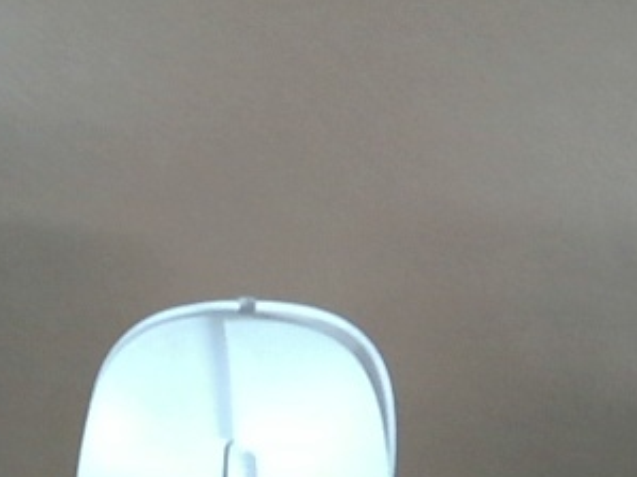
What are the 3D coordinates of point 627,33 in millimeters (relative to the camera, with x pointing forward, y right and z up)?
(291, 107, 72)

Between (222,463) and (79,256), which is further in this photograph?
(79,256)

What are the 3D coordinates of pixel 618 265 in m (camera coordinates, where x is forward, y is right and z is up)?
(0.300, 0.108, -0.010)

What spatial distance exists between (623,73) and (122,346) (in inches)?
8.57

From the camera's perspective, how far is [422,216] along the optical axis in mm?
298

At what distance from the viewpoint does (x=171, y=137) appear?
295 mm

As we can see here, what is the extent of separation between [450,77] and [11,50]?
15.7 centimetres

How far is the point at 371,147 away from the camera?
0.30m

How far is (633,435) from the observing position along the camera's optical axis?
1.007ft

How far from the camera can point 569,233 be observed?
0.981ft

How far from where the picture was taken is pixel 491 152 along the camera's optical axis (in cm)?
29.6

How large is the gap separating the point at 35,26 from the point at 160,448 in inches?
7.84

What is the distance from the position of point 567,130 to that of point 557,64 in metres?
0.02

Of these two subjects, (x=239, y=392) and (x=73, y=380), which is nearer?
(x=239, y=392)

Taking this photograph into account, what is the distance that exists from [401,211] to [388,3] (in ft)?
0.24

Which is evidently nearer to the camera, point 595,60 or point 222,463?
point 222,463

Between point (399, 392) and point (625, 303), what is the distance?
8.8 cm

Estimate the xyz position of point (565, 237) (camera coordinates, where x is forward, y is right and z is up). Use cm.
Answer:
(29.9, 8.8, 0.0)

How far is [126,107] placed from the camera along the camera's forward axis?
29.4 cm

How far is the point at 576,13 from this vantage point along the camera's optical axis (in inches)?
11.44

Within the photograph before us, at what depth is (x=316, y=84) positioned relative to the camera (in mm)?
293
